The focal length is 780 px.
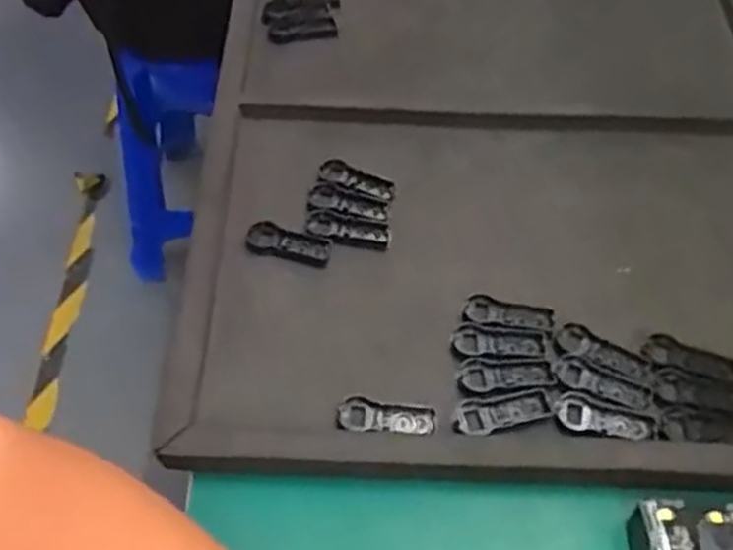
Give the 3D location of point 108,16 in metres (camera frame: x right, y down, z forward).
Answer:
(-0.340, -0.341, 1.011)

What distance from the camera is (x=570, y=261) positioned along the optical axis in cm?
50.9

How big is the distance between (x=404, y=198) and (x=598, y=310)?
14.5 cm

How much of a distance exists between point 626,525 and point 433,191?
9.50 inches

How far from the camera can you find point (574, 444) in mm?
430

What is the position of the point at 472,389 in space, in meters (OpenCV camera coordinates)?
(0.060, 0.065, 0.446)

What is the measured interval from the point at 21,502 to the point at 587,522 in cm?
28.0

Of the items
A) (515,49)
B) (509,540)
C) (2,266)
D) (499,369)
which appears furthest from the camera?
(2,266)

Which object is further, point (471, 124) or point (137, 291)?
point (137, 291)

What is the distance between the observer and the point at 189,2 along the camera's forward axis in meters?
0.975

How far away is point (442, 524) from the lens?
41.9cm

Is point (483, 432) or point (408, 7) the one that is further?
point (408, 7)

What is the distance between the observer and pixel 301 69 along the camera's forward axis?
1.997ft

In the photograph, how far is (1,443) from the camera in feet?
1.122

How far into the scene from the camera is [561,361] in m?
0.457

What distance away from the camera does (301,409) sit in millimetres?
424

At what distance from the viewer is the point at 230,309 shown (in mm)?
465

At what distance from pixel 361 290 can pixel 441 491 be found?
0.130m

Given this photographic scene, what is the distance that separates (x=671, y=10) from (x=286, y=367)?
459mm

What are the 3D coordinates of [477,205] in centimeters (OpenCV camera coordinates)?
(7.5, -4.7, 53.6)

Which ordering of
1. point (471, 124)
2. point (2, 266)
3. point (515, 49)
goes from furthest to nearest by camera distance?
1. point (2, 266)
2. point (515, 49)
3. point (471, 124)

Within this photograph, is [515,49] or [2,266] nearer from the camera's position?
[515,49]

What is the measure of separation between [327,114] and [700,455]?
33.2 centimetres
